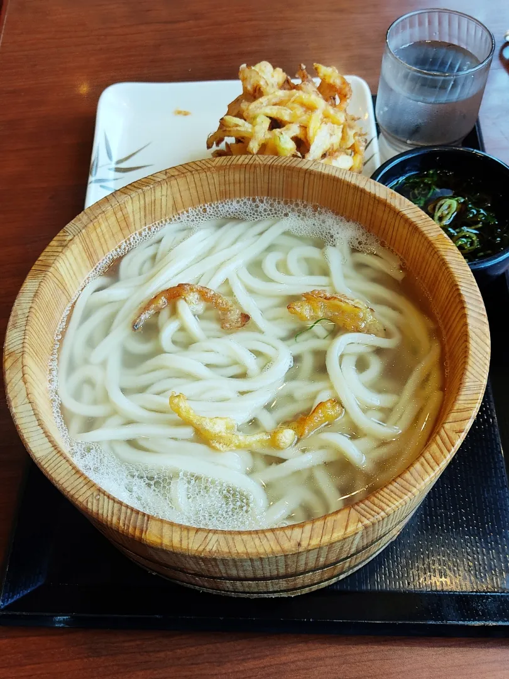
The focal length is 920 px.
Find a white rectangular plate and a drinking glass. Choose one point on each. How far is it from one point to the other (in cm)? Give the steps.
White rectangular plate: at (172, 134), depth: about 65.0 cm
Drinking glass: at (432, 78), depth: about 57.8 cm
Difference across the image: about 17.0 cm
Depth difference = 65.0 - 57.8 = 7.2 cm
Straight-line distance = sqrt(difference across the image^2 + depth difference^2) = sqrt(17.0^2 + 7.2^2) = 18.5 cm
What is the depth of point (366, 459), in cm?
43.6
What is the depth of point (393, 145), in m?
0.637
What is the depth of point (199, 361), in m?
0.472
